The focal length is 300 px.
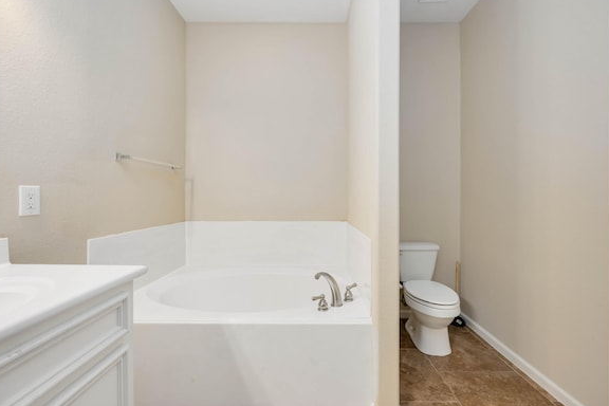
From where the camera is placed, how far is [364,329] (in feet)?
4.94

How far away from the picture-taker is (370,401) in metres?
1.49

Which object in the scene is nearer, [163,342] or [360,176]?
[163,342]

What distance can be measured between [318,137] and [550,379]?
2171mm

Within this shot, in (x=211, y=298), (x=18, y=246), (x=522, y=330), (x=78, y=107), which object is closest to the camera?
(x=18, y=246)

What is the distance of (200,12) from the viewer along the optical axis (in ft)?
8.01

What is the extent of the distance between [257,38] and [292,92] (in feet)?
1.77

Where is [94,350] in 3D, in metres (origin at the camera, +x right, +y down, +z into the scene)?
(-0.52, 0.37, 0.77)

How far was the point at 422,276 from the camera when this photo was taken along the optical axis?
2.43 metres

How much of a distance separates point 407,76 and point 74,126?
2.43 meters

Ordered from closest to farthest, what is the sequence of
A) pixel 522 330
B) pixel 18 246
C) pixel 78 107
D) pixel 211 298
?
pixel 18 246, pixel 78 107, pixel 522 330, pixel 211 298

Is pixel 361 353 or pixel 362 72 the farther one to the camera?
pixel 362 72

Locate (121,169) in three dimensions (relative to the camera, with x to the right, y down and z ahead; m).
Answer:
(-1.04, -0.19, 1.75)

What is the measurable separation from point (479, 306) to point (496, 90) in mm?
1611

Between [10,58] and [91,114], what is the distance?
0.40 m

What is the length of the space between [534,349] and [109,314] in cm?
216

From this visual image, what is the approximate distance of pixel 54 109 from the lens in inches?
51.2

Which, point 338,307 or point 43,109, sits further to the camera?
point 338,307

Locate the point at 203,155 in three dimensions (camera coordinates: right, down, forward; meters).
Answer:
(-0.85, -0.40, 2.61)

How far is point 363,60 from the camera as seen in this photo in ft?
6.00

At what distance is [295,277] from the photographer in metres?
2.32

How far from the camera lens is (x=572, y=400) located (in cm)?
149

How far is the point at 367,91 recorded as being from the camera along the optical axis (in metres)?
1.70
